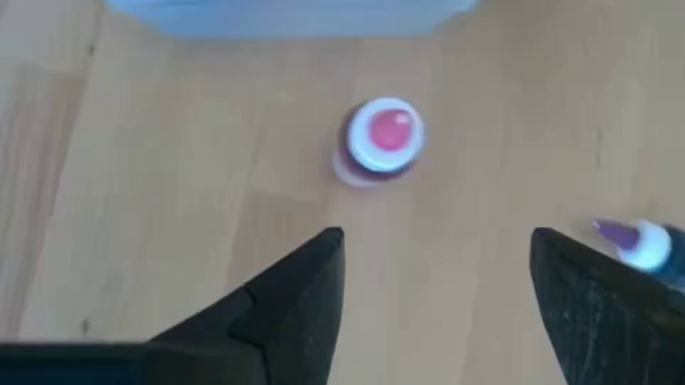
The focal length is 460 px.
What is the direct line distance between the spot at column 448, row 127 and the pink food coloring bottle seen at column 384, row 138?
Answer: About 11.2cm apart.
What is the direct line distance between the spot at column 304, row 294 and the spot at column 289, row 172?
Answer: About 18.8cm apart.
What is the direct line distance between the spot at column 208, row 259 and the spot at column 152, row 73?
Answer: About 10.6cm apart.
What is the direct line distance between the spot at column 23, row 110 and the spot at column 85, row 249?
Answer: About 8.0cm apart.
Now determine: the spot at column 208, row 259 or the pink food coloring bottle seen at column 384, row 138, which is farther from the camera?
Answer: The spot at column 208, row 259 lies farther out.
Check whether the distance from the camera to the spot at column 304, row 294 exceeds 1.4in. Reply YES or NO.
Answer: YES
